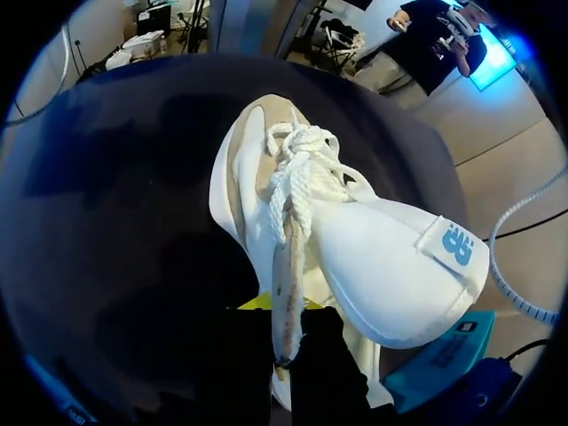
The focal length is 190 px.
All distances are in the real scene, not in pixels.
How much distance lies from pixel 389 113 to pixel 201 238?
1.633 feet

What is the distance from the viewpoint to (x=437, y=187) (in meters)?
0.368

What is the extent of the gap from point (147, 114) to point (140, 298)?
0.244 meters

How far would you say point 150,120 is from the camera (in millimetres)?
188

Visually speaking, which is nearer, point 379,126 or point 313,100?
point 313,100

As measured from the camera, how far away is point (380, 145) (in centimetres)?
30.9

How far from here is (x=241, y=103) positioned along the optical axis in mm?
237

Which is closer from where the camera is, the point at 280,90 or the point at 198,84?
the point at 198,84

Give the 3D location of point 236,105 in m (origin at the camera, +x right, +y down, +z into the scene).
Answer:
(-0.066, -0.164, 0.233)

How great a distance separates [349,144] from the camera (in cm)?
27.9

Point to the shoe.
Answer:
[355, 240]

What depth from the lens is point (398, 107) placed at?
40.9cm

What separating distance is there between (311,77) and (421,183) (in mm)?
333

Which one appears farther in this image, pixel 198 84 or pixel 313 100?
pixel 313 100

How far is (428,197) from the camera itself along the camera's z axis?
33.5 cm

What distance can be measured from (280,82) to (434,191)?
436 mm

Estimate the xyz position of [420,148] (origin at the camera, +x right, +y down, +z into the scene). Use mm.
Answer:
(375, -187, 383)

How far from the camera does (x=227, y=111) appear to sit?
226 millimetres
